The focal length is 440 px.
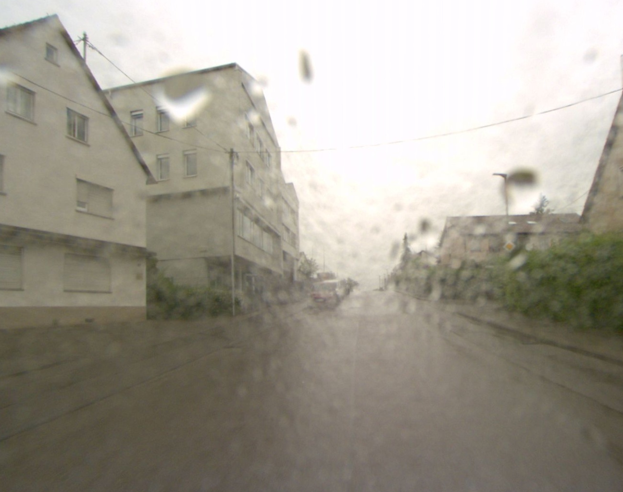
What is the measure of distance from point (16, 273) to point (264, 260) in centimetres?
2009

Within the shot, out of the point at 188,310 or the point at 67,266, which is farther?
the point at 188,310

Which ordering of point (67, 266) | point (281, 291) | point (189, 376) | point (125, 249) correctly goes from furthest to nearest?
point (281, 291), point (125, 249), point (67, 266), point (189, 376)

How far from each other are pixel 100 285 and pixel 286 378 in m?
14.1

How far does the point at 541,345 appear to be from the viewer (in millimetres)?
9596

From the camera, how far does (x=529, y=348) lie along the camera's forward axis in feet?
33.1

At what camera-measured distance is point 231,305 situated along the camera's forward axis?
22.4 metres

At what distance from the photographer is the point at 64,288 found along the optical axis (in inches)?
703

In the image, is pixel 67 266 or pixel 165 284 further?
pixel 165 284

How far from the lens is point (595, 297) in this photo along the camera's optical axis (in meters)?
10.5

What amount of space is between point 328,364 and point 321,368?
0.25 metres

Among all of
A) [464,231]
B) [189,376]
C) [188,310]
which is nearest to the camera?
[189,376]

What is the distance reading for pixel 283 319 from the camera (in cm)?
2072

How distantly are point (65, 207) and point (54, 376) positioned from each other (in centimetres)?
1126

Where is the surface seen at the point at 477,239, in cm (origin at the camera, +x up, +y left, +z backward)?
(72, -1808, -4583)

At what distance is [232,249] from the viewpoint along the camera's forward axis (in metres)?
22.9

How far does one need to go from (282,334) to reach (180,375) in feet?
21.7

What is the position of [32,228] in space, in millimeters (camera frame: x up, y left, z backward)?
(506, 9734, -16988)

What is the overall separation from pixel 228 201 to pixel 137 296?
8.59 meters

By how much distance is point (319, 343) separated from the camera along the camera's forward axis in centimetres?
1226

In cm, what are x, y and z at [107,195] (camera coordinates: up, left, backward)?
(205, 855, -2026)

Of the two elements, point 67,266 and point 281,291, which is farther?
point 281,291

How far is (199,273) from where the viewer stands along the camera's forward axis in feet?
90.7
